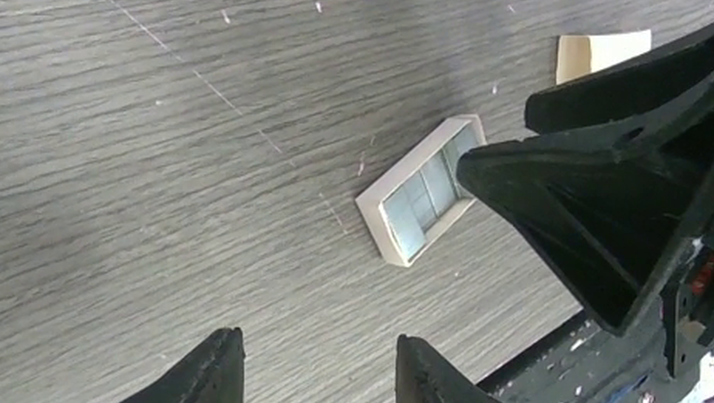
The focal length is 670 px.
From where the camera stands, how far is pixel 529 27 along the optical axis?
11.50 inches

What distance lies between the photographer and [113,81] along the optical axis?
0.18 meters

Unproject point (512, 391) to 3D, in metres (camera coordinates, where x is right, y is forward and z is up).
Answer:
(0.076, 0.323, -0.093)

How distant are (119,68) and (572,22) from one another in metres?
0.21

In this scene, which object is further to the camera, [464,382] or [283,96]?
[283,96]

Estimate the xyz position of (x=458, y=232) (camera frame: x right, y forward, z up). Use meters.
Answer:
(0.042, 0.280, -0.013)

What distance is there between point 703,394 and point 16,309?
1.539 feet

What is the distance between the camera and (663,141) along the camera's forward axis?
0.16m

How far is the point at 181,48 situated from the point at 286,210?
0.201 ft

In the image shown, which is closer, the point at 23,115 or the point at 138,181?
the point at 23,115

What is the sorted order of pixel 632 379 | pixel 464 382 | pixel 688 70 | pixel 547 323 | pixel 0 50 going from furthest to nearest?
1. pixel 632 379
2. pixel 547 323
3. pixel 688 70
4. pixel 0 50
5. pixel 464 382

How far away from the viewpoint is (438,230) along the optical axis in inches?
10.11

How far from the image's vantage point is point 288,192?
22.1cm

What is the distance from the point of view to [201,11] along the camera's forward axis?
193mm

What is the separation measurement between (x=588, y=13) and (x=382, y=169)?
0.14 metres

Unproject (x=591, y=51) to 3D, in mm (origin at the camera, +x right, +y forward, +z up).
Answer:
(100, 297, 64)

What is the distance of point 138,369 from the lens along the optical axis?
192 mm

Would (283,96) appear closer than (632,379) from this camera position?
Yes

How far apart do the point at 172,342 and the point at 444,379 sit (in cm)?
11.6

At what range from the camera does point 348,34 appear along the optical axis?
229 mm

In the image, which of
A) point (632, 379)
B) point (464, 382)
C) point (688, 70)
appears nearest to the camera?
point (464, 382)

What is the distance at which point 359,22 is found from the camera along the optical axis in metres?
0.23
